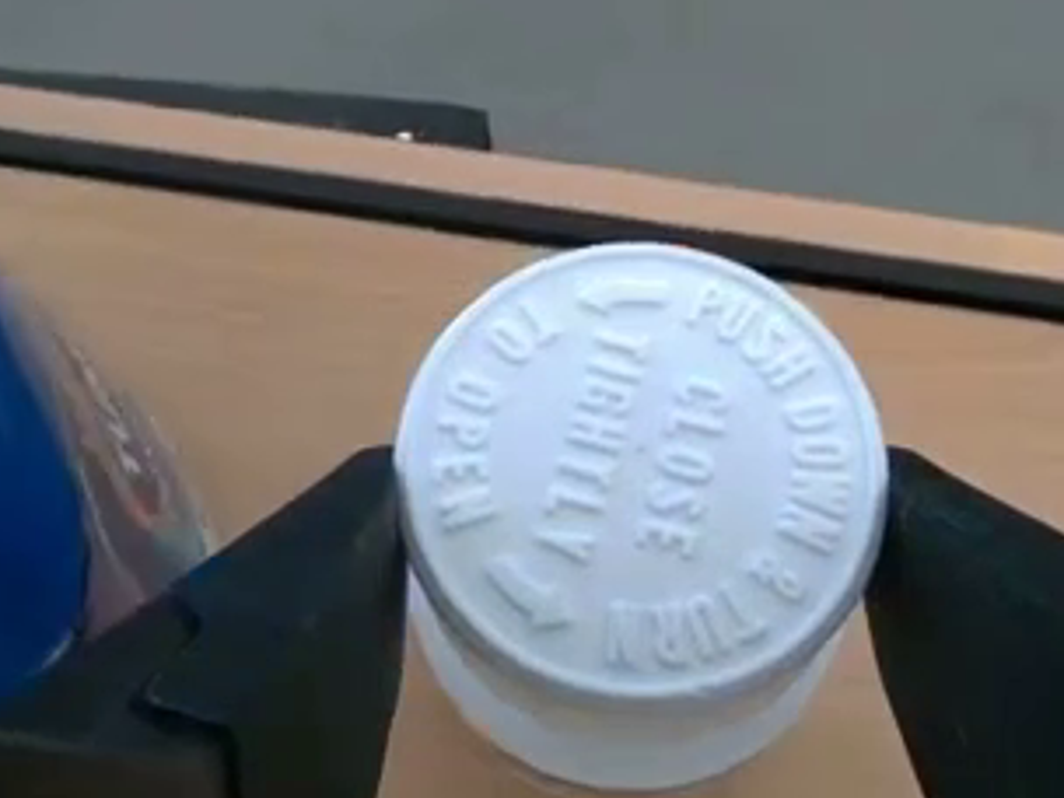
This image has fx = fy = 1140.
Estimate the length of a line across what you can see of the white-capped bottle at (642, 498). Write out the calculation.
Physical span ≈ 5.1 cm
Edges: (642, 246), (642, 789)
Span in the image = 789 - 246 = 543 px
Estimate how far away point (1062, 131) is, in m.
1.277
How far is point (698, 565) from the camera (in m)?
0.094
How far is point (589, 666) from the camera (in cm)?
9.1
